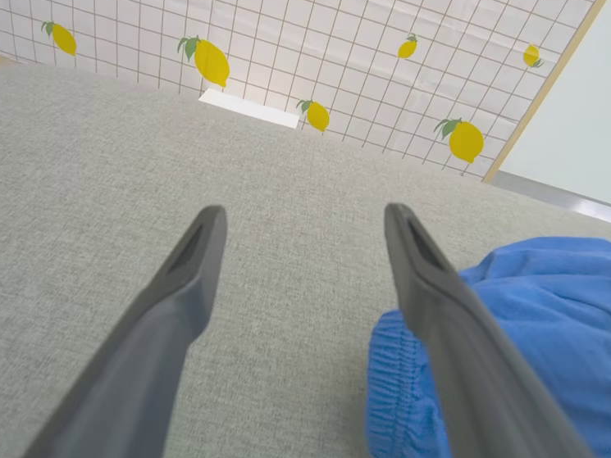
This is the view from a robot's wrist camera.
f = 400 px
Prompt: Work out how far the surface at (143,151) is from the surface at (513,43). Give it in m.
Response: The distance is about 0.76 m.

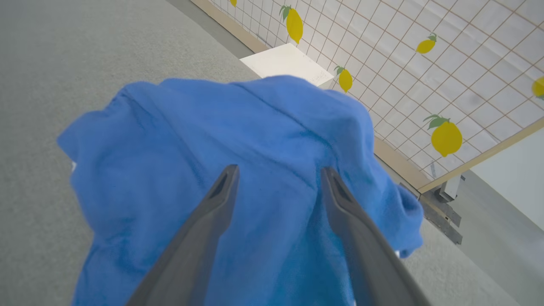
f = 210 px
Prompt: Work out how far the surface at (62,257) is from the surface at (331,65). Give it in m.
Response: The distance is about 0.76 m.

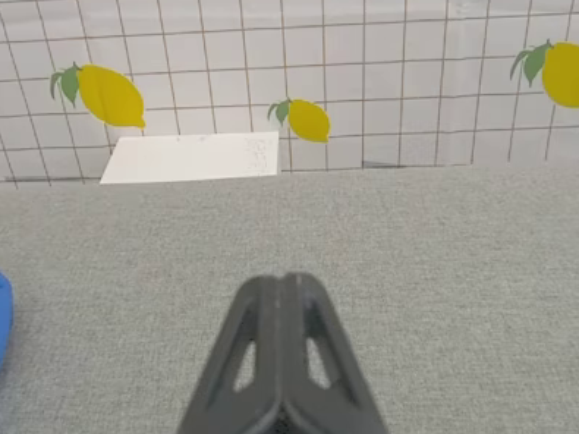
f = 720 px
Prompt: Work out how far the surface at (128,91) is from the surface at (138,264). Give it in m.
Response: The distance is about 0.61 m.

